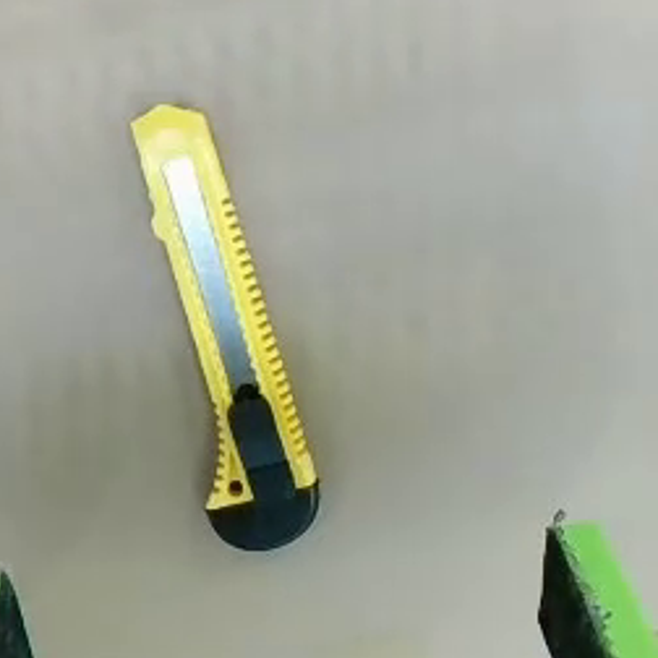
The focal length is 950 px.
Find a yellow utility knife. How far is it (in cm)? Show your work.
Pixel: (262, 502)
Endpoints: (187, 111), (272, 546)
Span in pixels = sqrt((272 - 187)^2 + (546 - 111)^2) = 443 px
True span: about 14.1 cm
Distance = focal length * true span / span in pixels = 950 * 14.1 / 443 = 30.2 cm
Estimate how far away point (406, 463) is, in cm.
30.2
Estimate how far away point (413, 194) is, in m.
0.28
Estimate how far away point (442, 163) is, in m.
0.28
